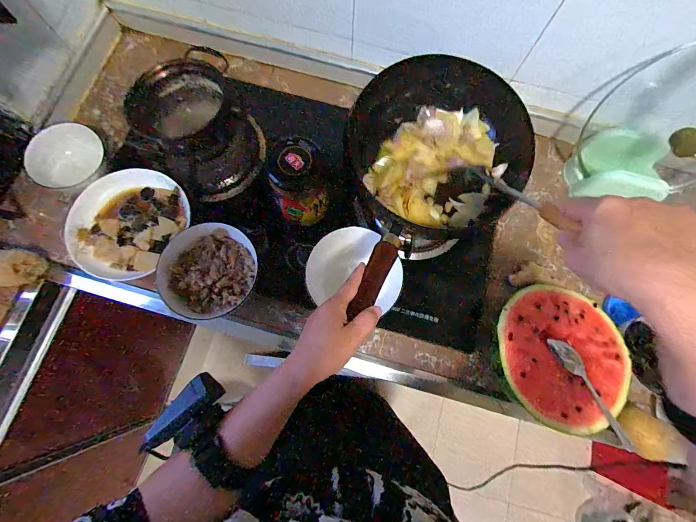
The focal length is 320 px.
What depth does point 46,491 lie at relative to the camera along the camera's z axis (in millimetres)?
644

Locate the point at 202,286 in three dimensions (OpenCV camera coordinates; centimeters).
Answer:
(-22.8, 4.1, 51.0)

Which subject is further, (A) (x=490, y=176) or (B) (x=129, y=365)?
(B) (x=129, y=365)

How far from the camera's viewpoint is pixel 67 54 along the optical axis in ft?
2.025

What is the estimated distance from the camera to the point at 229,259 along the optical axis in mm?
531

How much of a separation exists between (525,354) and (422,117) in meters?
0.421

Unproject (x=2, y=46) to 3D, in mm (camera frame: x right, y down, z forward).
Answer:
(-506, -314, 475)

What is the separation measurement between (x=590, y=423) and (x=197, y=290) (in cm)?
60.3

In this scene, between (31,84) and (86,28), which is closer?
(31,84)

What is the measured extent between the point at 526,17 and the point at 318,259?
1.620 ft

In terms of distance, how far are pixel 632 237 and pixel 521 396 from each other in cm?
30.6

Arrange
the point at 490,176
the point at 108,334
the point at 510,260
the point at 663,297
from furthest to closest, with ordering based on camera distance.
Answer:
the point at 108,334 → the point at 510,260 → the point at 490,176 → the point at 663,297

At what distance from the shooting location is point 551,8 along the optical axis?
474 mm

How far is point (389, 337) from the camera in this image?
0.559 m

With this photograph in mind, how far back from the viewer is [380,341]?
1.834 ft

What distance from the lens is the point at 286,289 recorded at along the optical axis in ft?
1.830

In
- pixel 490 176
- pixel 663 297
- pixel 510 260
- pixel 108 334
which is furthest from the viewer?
pixel 108 334

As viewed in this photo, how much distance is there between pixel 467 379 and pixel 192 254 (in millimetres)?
501

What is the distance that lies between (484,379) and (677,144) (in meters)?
0.489

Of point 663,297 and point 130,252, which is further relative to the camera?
point 130,252

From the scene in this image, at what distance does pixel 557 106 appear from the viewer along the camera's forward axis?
2.021 feet

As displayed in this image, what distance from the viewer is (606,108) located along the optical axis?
1.958 ft

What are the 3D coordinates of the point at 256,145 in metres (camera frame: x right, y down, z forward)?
(-0.182, -0.229, 0.645)
